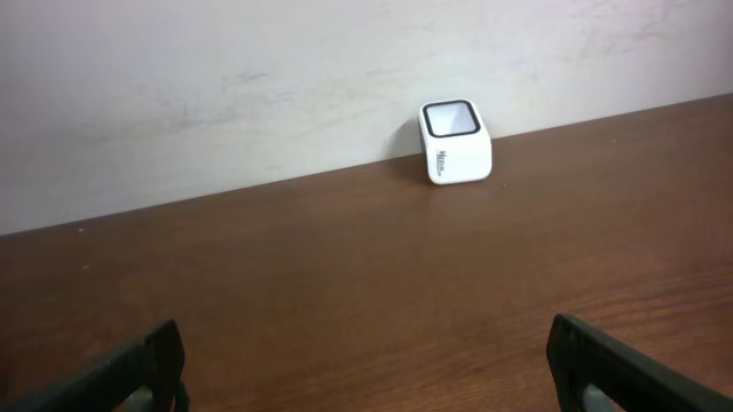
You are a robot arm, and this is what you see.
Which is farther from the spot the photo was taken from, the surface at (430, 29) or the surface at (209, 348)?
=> It's the surface at (430, 29).
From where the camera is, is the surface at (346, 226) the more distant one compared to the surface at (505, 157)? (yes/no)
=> no
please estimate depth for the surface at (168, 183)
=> The depth is 59 cm.
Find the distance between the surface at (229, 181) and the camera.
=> Estimated at 61 cm.
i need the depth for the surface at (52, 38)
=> Roughly 48 cm from the viewpoint.
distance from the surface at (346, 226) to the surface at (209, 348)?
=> That's roughly 21 cm.
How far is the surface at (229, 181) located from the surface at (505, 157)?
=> That's roughly 44 cm.
